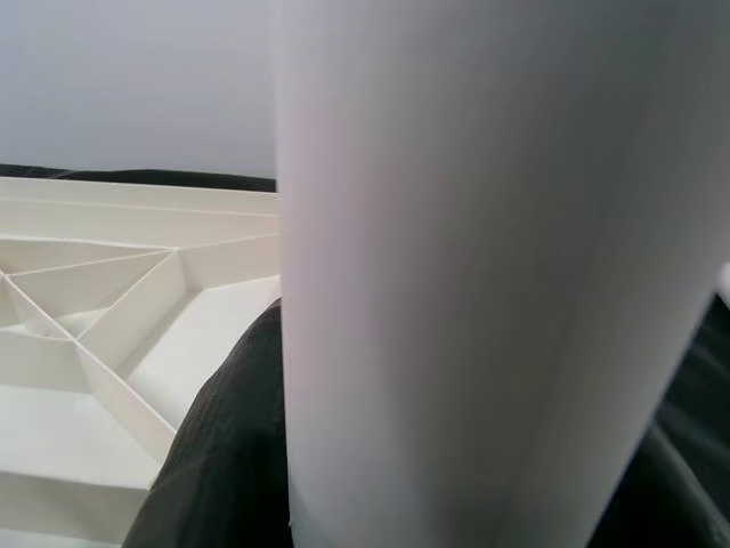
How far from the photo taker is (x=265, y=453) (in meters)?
0.06

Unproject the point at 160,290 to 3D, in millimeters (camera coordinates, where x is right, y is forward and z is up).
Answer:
(-153, 342, -16)

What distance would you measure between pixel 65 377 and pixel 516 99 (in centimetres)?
30.0

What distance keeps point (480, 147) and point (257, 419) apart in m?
0.04

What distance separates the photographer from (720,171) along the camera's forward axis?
47 millimetres

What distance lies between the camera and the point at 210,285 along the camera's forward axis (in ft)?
1.22

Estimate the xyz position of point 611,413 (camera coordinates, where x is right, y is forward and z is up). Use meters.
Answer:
(0.032, 0.059, -0.019)

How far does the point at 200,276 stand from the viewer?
376mm

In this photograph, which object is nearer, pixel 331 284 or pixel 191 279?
pixel 331 284

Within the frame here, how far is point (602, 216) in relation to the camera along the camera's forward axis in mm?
46

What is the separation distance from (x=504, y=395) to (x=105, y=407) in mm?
258

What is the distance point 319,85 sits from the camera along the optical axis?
52mm

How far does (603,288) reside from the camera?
4.9cm

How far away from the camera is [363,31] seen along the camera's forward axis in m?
0.05

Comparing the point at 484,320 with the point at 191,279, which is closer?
the point at 484,320

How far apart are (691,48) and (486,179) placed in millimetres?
21

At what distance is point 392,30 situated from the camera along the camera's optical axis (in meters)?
0.04

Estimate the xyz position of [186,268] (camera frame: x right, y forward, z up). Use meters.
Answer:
(-0.146, 0.376, 0.000)
